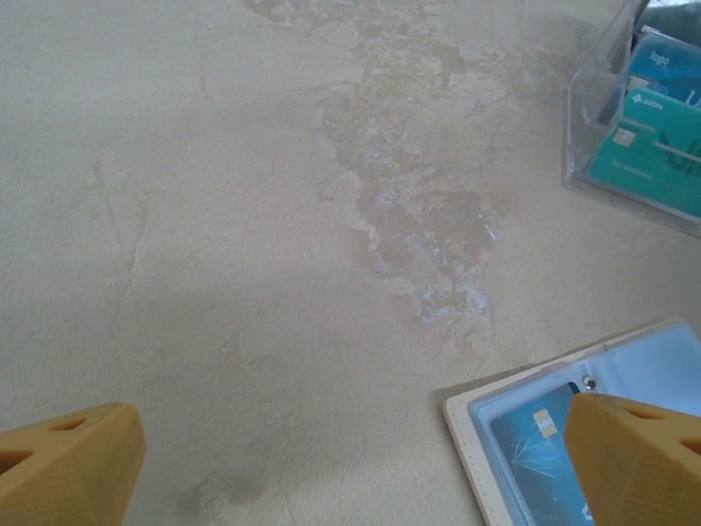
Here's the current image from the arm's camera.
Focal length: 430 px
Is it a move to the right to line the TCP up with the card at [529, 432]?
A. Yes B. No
A.
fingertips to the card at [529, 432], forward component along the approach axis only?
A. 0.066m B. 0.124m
A.
